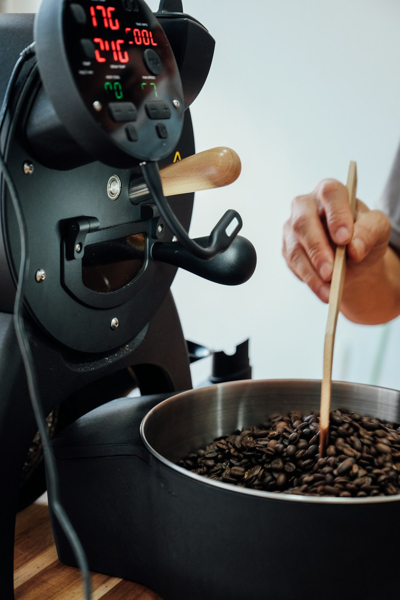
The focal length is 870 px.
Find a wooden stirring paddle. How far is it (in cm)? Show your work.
Location: (333, 319)
Edge pixels: (319, 453), (353, 161)
Span in the image = √((353 − 319)² + (453 − 161)²) = 294 px
Physical span ≈ 27.4 cm
Distance from the camera = focal length × physical span ÷ span in the image = 870 × 27.4 ÷ 294 = 81.1 cm
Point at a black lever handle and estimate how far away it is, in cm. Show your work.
Location: (212, 267)
Edge pixels: (151, 253), (254, 266)
Span in the image = √((254 − 151)² + (266 − 253)²) = 104 px
Physical span ≈ 9.2 cm
Distance from the camera = focal length × physical span ÷ span in the image = 870 × 9.2 ÷ 104 = 77.0 cm
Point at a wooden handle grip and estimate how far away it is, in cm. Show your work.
Location: (201, 171)
Edge pixels: (162, 182), (240, 161)
Span in the image = √((240 − 162)² + (182 − 161)²) = 81 px
Physical span ≈ 6.3 cm
Distance from the camera = focal length × physical span ÷ span in the image = 870 × 6.3 ÷ 81 = 67.7 cm
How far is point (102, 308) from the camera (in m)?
0.774
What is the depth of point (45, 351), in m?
0.740
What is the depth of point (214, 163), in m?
0.665
